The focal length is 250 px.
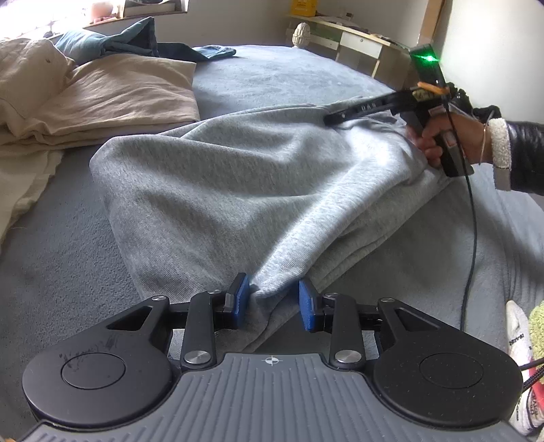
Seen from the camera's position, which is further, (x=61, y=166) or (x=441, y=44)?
(x=441, y=44)

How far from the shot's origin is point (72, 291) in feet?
0.46

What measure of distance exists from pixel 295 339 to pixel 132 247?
122 mm

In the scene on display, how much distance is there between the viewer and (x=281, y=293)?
143 mm

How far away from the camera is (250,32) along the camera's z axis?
4.478 ft

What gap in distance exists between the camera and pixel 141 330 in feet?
0.22

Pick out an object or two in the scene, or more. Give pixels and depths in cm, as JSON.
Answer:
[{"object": "grey sweatshirt", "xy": [217, 177], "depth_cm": 19.3}, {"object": "blue-grey bedspread", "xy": [279, 74], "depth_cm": 54.3}]

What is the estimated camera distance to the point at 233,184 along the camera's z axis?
19.7 cm

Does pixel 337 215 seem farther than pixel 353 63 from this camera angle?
No

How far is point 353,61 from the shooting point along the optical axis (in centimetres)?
129.3

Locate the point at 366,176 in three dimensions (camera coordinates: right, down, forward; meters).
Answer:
(0.080, -0.040, 0.206)

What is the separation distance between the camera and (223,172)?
19.5 cm

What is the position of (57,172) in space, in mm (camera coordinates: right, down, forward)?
(-248, -59, 213)

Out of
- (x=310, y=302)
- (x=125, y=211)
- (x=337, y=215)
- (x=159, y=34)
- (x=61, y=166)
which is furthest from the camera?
(x=159, y=34)

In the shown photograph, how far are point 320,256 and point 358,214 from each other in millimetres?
43

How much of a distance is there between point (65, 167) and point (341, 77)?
737mm

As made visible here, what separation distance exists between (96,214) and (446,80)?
76.76 inches

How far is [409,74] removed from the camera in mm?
1332
